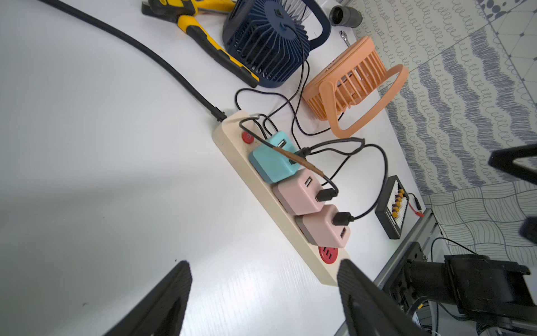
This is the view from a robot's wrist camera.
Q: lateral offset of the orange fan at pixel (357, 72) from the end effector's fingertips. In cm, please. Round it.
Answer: right 14
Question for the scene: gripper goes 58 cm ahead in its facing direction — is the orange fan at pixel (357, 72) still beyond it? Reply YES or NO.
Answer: NO
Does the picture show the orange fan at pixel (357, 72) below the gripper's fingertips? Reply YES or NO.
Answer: NO
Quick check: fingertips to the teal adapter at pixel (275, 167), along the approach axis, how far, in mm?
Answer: 108
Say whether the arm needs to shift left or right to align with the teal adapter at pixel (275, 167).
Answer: right
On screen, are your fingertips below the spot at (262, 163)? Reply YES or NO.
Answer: YES
